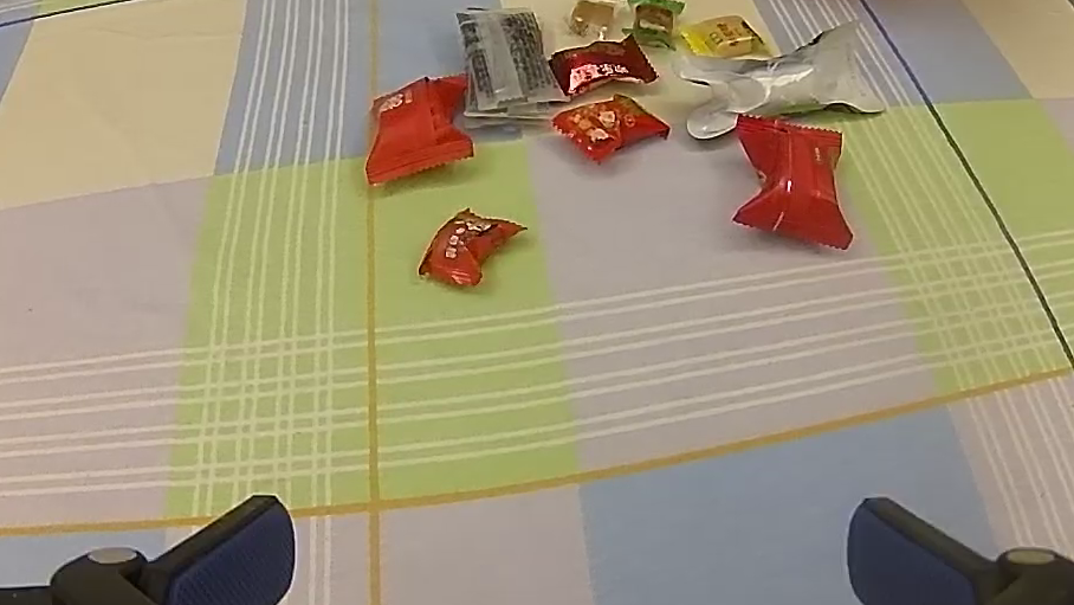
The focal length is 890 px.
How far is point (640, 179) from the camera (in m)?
0.399
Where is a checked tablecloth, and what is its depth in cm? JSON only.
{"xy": [122, 313], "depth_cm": 34.2}
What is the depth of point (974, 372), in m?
0.339
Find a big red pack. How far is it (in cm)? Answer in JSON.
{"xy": [790, 179], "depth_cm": 35.9}
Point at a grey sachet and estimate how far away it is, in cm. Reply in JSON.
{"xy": [503, 55], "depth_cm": 41.8}
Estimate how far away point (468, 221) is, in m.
0.358
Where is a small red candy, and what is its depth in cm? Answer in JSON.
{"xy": [467, 248], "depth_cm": 35.0}
